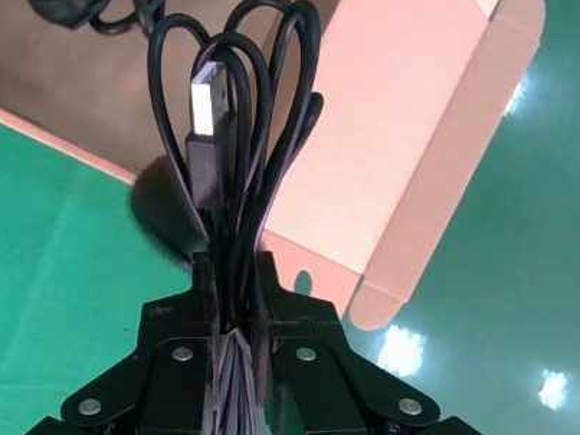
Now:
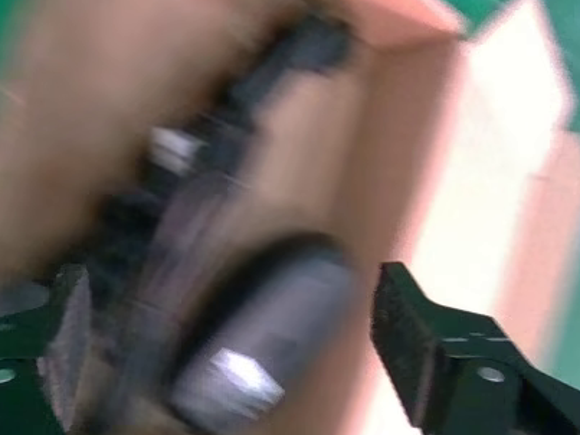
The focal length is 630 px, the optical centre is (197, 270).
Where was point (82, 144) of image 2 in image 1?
out of view
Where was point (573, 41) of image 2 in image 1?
out of view
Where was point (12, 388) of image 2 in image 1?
on the gripper
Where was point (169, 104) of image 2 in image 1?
out of view
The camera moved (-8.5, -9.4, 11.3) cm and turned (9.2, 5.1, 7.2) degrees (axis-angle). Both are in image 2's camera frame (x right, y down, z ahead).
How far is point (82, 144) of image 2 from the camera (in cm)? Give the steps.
Match in image 1: out of view, so can't triangulate
Depth ~ 25.4 cm
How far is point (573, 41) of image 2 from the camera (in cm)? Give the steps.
Match in image 1: out of view, so can't triangulate
Depth ~ 41.5 cm
